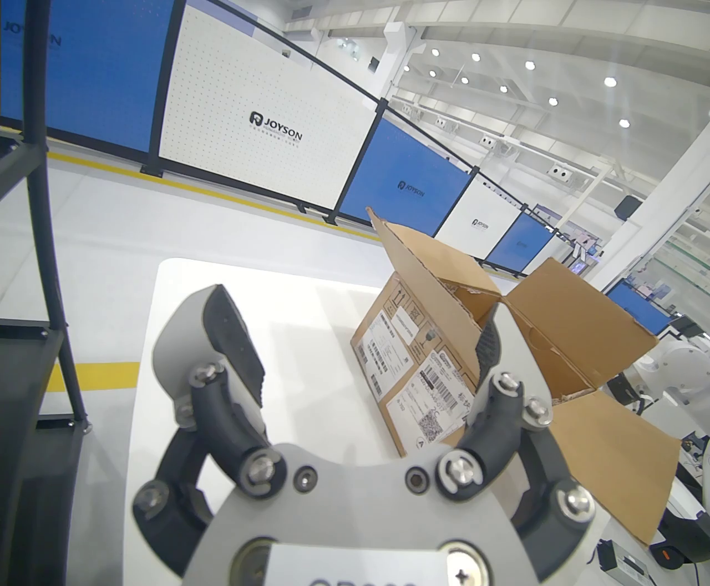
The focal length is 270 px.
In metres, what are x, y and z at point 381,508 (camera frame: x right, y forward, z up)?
(0.004, 0.054, -0.046)

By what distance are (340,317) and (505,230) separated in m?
4.117

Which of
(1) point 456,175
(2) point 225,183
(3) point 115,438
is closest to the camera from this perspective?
(3) point 115,438

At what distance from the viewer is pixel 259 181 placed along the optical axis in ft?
7.107

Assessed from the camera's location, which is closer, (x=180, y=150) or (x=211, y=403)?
(x=211, y=403)

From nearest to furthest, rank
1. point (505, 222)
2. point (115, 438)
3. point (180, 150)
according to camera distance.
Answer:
point (115, 438), point (180, 150), point (505, 222)

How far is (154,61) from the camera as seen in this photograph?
1477 mm

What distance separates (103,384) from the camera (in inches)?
30.23

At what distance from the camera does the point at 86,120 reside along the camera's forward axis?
151.8cm

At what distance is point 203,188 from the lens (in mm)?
1986

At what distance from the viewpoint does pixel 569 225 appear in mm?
5165

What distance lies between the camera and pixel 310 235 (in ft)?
7.288

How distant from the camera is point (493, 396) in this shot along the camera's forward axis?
7.7 cm

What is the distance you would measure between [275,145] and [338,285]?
76.82 inches

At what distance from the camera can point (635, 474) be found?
0.715 feet

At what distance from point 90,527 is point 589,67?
692.9cm

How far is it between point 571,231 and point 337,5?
6.866 m

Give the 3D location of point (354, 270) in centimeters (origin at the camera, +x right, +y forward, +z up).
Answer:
(-5.5, 212.5, 17.9)

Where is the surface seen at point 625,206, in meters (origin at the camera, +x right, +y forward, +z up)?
(4.667, 4.374, 1.538)

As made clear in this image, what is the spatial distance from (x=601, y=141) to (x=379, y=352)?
23.148 ft

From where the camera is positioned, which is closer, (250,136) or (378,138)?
(250,136)

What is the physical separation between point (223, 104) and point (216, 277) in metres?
1.967

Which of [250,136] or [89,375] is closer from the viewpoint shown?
[89,375]
